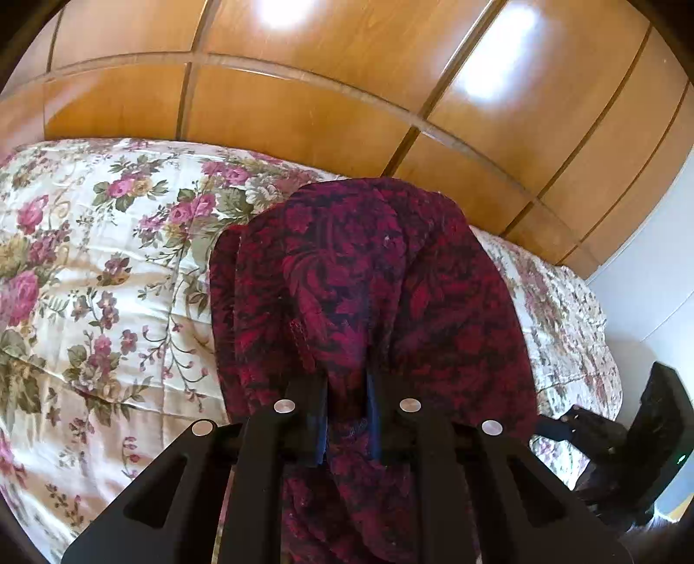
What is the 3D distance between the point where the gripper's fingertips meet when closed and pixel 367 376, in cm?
3.0

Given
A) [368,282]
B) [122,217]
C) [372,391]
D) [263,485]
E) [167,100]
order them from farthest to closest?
[167,100] → [122,217] → [368,282] → [372,391] → [263,485]

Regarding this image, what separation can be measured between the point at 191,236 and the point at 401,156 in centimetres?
38.4

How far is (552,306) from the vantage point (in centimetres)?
52.0

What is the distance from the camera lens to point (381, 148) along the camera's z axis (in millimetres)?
426

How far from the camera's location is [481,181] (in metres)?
0.491

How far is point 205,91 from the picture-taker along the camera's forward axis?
0.292m

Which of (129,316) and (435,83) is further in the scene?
(435,83)

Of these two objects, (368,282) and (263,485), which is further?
(368,282)

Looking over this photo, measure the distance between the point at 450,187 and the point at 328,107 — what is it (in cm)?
29.4

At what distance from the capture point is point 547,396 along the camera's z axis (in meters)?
0.306

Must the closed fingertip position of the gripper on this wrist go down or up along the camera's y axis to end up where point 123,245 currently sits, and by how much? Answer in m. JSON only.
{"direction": "up", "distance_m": 0.077}

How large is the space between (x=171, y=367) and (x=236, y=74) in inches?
16.04

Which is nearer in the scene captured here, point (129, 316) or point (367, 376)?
point (367, 376)

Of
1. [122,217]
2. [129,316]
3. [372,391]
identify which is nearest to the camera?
[372,391]

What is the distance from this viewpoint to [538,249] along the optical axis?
689mm

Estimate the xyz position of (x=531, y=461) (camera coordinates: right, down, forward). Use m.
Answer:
(0.051, 0.047, 0.048)

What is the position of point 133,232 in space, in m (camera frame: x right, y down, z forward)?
(-0.212, -0.056, 0.198)

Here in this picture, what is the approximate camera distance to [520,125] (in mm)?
375

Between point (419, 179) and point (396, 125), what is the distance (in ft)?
0.419

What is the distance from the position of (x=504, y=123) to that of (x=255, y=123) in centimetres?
45.7

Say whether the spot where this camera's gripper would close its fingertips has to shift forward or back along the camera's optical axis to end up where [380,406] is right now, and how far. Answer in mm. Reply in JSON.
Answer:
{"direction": "back", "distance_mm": 50}

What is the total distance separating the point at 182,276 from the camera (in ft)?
0.660

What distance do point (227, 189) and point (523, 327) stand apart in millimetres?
490

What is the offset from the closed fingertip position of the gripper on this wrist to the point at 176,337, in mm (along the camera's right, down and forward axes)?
(-130, 2, 41)

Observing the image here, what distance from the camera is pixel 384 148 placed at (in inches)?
16.79

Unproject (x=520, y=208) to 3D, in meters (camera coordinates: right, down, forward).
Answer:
(0.441, -0.207, 0.554)
